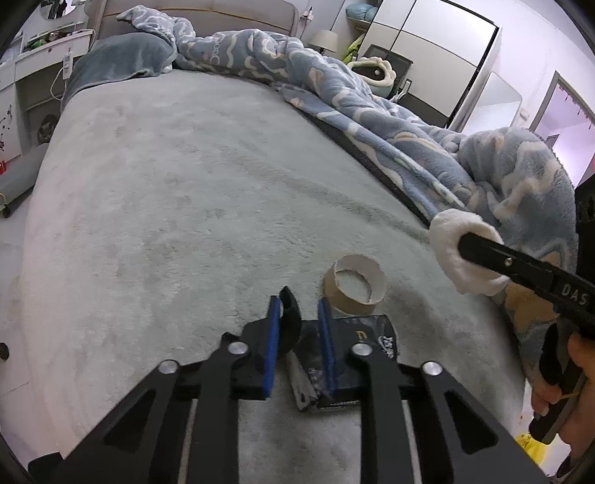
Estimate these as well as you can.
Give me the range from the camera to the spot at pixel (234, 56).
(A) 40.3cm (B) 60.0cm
(B) 60.0cm
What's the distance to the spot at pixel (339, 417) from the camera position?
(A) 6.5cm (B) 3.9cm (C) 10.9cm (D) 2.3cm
(C) 10.9cm
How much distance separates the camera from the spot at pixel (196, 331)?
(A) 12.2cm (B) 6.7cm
(A) 12.2cm
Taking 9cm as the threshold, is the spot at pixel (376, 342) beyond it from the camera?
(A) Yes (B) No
(A) Yes
